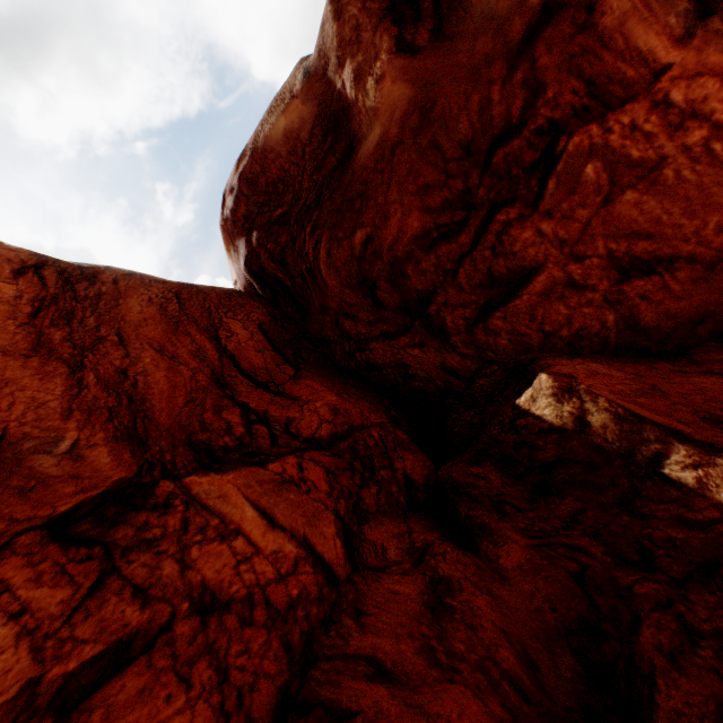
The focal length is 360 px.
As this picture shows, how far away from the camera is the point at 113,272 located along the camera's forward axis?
984 centimetres

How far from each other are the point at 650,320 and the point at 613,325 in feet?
1.98

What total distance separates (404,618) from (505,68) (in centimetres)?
930

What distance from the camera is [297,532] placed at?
19.1 feet

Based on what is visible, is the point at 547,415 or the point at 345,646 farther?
the point at 547,415

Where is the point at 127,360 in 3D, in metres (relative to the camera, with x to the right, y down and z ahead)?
(-5.01, -0.01, 7.72)

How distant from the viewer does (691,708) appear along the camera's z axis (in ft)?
10.7

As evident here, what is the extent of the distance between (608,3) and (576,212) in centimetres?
305

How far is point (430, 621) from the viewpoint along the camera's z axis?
14.8 feet

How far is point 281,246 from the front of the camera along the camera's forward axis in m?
11.3

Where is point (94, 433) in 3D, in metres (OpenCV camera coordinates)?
(-4.64, 1.25, 6.28)

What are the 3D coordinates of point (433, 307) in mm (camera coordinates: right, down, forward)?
(1755, -1313, 8844)

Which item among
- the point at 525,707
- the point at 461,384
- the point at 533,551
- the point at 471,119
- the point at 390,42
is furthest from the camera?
the point at 461,384

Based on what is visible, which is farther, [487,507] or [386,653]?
[487,507]

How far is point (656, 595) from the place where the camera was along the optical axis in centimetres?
404

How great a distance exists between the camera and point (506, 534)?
5723 mm

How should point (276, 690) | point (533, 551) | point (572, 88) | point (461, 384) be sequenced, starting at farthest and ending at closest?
point (461, 384)
point (572, 88)
point (533, 551)
point (276, 690)

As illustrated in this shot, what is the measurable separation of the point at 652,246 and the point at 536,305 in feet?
6.93

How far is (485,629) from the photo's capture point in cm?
420

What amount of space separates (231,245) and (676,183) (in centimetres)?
1244

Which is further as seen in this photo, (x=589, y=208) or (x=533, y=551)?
(x=589, y=208)

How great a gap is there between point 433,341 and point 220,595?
7.07m

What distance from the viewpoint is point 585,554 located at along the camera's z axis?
496cm
